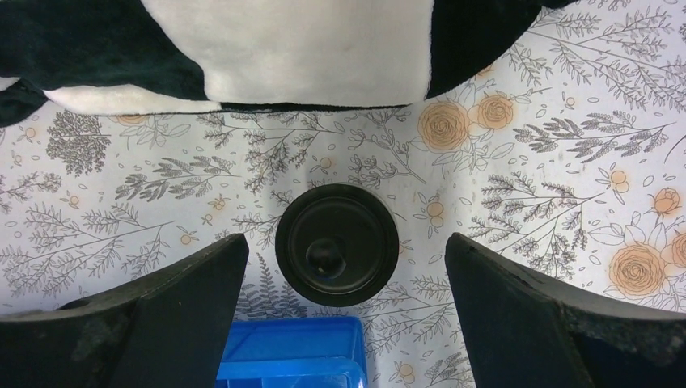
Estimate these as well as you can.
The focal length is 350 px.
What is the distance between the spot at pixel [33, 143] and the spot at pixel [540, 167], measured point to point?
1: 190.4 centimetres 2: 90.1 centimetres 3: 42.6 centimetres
3: 42.6 centimetres
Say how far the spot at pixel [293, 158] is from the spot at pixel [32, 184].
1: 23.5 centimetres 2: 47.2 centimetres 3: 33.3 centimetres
1: 23.5 centimetres
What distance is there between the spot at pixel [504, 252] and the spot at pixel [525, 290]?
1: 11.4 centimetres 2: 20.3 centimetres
2: 20.3 centimetres
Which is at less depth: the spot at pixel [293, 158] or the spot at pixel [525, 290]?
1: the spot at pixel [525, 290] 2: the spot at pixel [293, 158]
1: the spot at pixel [525, 290]
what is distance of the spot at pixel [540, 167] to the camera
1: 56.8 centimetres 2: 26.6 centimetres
2: 26.6 centimetres
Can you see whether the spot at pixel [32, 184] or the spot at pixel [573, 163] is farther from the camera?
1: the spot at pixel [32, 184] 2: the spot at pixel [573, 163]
1: the spot at pixel [32, 184]
